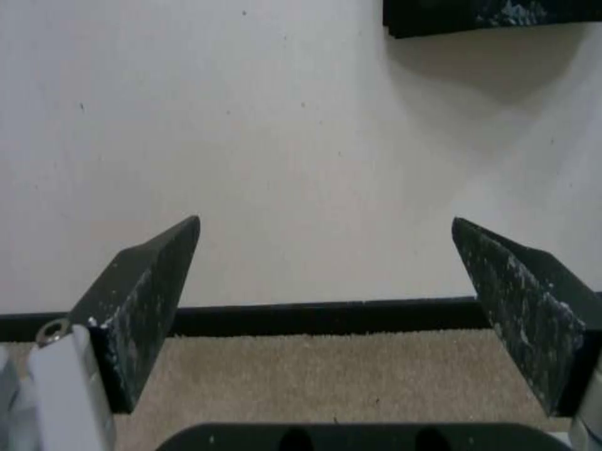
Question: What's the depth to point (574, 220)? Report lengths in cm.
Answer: 47.0

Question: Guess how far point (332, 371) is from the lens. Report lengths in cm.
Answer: 50.6

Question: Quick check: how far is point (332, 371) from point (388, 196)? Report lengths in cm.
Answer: 23.4

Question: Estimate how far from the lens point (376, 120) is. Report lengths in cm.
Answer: 43.2

